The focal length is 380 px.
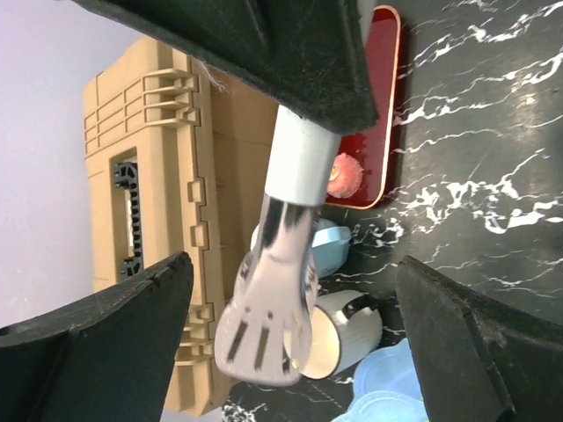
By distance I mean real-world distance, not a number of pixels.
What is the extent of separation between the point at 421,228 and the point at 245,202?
0.222 m

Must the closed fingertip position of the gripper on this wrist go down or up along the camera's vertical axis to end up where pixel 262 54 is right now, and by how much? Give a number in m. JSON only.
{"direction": "up", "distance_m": 0.059}

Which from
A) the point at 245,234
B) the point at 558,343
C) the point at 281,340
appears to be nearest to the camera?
the point at 558,343

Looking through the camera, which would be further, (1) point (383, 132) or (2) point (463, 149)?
(1) point (383, 132)

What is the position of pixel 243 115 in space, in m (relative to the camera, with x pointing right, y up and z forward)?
(-0.050, 0.127, 0.512)

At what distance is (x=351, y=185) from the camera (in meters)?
0.474

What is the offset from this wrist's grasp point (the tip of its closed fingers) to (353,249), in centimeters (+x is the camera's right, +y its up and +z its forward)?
(9.0, -3.1, 34.5)

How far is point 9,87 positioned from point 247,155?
1.190 feet

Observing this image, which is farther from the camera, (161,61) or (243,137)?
(243,137)

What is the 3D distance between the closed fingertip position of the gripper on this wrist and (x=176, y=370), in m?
0.318

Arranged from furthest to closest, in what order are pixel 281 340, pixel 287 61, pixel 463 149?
1. pixel 463 149
2. pixel 281 340
3. pixel 287 61

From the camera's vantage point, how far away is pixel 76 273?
0.596 meters

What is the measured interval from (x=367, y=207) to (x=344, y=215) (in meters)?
0.054

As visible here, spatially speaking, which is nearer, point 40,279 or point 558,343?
point 558,343

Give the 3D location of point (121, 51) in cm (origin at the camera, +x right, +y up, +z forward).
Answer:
(-27.5, 27.6, 66.9)

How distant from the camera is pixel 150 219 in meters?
0.420

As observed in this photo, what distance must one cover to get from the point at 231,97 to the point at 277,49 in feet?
1.371

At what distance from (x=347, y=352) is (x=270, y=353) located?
293mm

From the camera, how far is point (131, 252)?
1.616ft

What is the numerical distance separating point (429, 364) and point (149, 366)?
0.268ft

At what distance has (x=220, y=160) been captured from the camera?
475 mm

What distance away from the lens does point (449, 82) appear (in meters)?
0.406

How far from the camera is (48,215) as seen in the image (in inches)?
22.78

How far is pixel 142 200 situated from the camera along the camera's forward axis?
1.416 feet

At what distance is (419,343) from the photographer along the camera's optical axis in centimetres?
12.0

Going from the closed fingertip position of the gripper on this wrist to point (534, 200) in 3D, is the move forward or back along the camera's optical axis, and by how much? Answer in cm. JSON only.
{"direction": "forward", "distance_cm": 20.1}

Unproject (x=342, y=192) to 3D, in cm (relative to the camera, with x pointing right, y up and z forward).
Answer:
(7.8, 2.4, 48.1)
